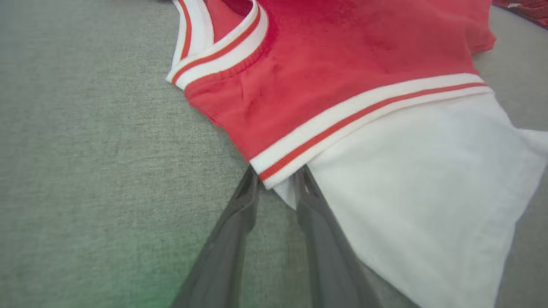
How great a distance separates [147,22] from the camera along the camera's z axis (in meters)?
0.133

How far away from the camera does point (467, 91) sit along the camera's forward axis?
0.428 feet

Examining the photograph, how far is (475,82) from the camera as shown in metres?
0.133

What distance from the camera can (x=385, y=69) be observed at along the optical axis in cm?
13.6

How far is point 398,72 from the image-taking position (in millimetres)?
134

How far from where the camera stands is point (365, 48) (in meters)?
0.140

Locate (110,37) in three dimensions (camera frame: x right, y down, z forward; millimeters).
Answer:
(-102, -79, 123)

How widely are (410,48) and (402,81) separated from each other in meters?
0.033

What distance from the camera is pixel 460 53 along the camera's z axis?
139 mm

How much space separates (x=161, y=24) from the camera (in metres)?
0.134

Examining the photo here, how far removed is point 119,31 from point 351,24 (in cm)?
15.6

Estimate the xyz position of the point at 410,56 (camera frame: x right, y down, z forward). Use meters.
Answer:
(0.095, -0.075, 0.138)

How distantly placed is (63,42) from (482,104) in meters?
0.272

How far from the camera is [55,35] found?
119 mm

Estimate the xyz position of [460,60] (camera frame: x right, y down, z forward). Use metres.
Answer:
(0.134, -0.074, 0.140)
